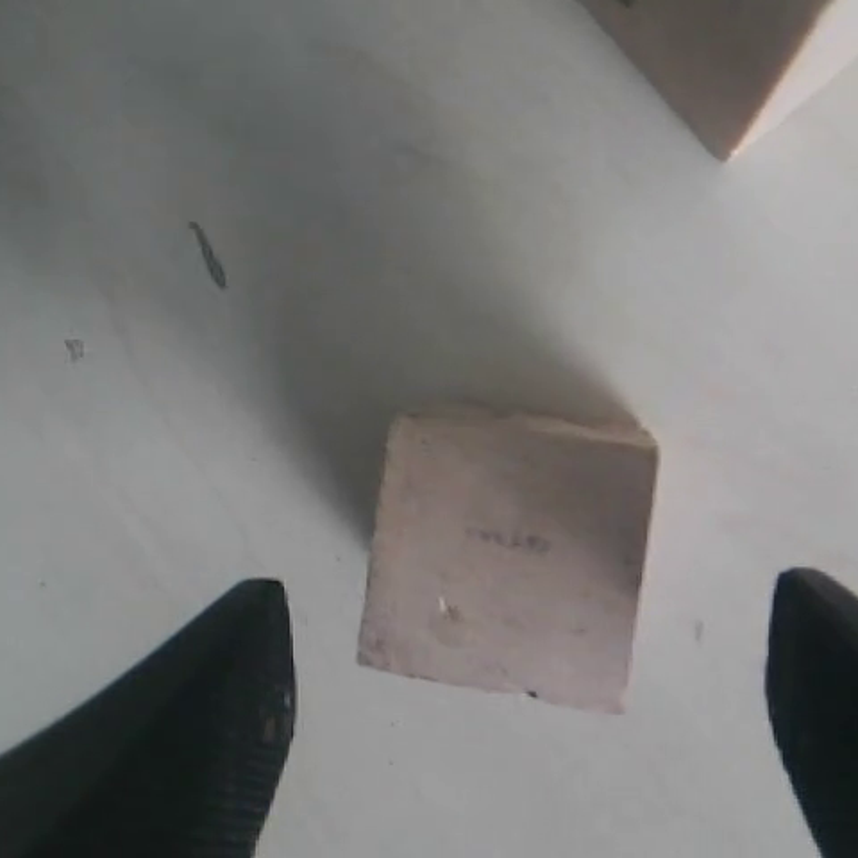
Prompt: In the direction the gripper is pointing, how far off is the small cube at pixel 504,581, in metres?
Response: 0.008 metres

